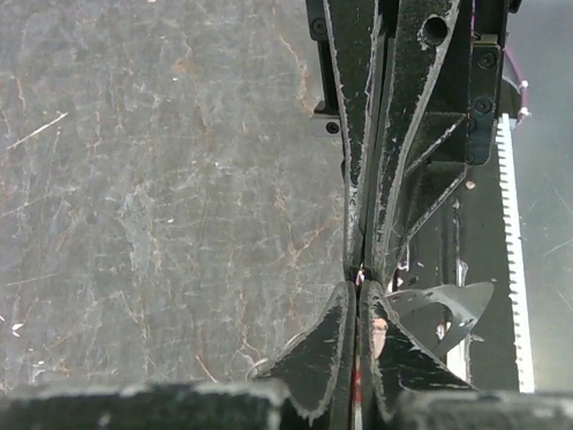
depth to the point at (72, 289) (m) ... 0.486
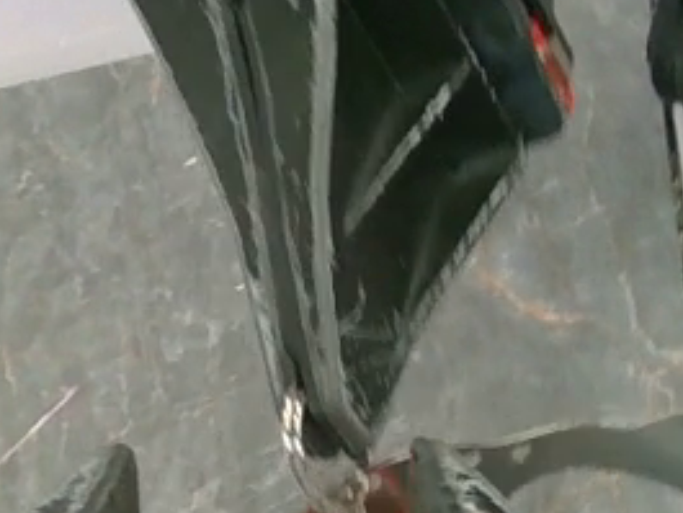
depth to the point at (637, 506) (m) ... 0.524
